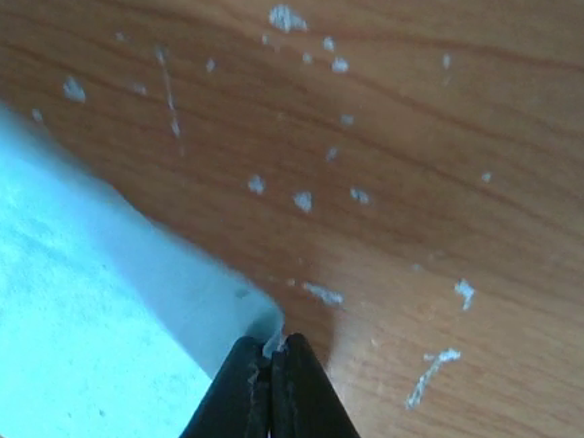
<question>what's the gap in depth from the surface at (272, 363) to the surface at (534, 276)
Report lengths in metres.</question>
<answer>approximately 0.045 m</answer>
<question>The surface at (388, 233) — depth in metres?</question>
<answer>approximately 0.131 m</answer>
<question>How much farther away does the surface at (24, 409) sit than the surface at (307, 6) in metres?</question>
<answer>approximately 0.033 m</answer>
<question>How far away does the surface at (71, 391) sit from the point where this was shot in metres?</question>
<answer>approximately 0.149 m</answer>
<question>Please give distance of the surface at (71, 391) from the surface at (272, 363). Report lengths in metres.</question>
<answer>approximately 0.091 m</answer>
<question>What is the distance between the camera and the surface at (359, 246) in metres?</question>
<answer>approximately 0.133 m</answer>
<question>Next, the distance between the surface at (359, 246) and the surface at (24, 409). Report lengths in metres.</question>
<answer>approximately 0.108 m</answer>
